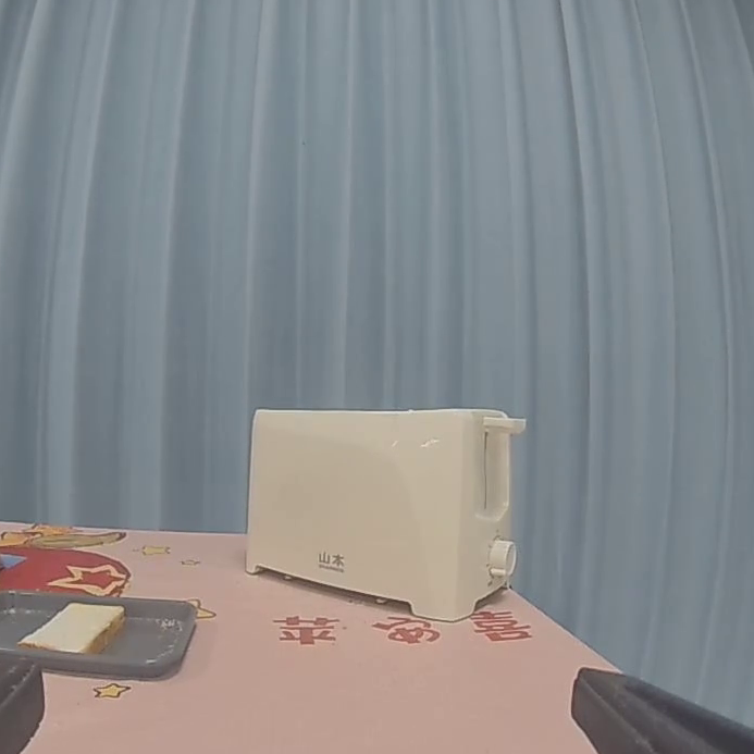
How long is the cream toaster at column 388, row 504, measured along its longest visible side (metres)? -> 0.238 metres
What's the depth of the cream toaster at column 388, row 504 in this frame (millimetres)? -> 440 millimetres
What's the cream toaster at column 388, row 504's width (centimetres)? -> 15.0 centimetres
